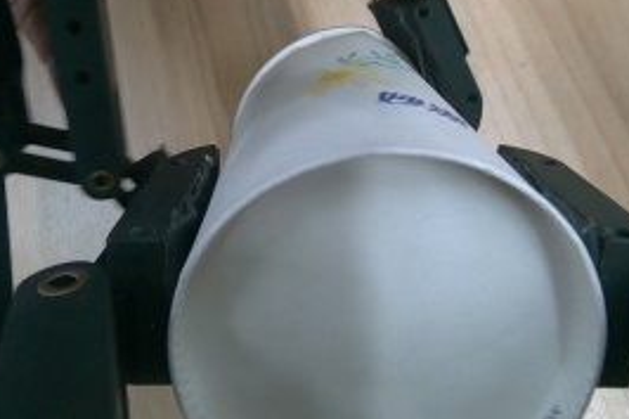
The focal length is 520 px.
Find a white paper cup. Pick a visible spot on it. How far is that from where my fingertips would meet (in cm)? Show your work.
Where the fingertips would meet: pixel (351, 183), depth: about 11.2 cm
White paper cup: pixel (391, 306), depth: about 7.2 cm
Forward = object depth - fingertip depth = 7.2 - 11.2 = -4.0 cm
Right of the fingertips: about 0.2 cm
Down from the fingertips: about 1.5 cm
Straight-line distance = sqrt(forward^2 + right^2 + down^2) = sqrt((-4.0)^2 + 0.2^2 + 1.5^2) = 4.3 cm
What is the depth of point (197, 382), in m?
0.072
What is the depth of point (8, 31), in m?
0.105
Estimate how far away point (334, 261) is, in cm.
7.0
